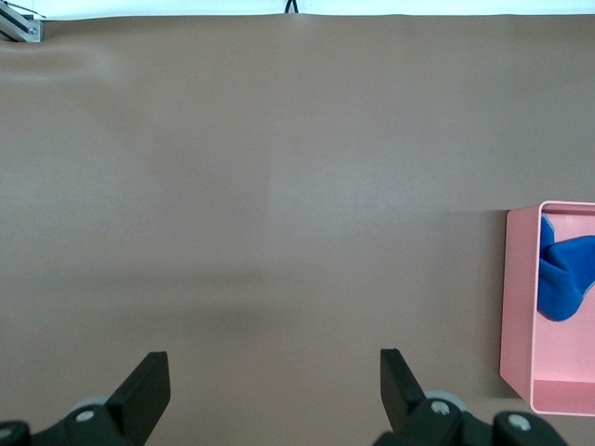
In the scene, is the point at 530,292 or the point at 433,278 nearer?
the point at 530,292

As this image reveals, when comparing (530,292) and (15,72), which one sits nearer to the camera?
(530,292)

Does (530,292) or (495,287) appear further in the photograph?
(495,287)

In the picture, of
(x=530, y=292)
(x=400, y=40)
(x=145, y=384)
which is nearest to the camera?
(x=145, y=384)

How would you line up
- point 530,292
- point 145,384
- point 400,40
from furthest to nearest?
point 400,40 > point 530,292 > point 145,384

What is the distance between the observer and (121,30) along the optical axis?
2.102ft

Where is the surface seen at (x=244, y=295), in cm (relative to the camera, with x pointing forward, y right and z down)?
(64.2, -9.9, 12.6)

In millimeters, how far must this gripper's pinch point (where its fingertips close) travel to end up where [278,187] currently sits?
494

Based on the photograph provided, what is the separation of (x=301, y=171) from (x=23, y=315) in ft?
1.86

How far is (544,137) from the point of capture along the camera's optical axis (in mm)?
636

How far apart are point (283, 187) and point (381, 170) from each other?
0.18 m

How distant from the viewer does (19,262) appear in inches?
25.41

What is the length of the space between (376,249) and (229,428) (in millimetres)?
419

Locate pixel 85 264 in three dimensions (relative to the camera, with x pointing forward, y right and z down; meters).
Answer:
(0.645, -0.386, 0.072)

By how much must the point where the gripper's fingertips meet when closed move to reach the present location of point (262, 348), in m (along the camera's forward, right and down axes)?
(0.479, -0.056, 0.163)

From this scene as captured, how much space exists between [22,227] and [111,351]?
277 millimetres

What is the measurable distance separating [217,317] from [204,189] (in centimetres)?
23.0

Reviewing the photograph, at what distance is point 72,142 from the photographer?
0.64 m

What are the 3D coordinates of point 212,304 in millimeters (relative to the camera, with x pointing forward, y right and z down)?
(643, -156, 143)

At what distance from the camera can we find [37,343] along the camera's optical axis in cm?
64.6

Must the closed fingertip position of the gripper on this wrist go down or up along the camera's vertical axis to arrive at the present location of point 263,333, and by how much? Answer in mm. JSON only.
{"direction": "down", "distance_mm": 135}

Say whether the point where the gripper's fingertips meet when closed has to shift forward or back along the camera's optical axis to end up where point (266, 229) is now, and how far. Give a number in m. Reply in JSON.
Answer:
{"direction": "forward", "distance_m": 0.478}

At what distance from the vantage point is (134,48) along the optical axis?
64.1 cm

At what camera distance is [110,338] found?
64.5 centimetres

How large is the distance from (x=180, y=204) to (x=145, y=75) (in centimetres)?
24.1

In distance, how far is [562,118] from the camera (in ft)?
2.08

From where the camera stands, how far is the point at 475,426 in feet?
0.34
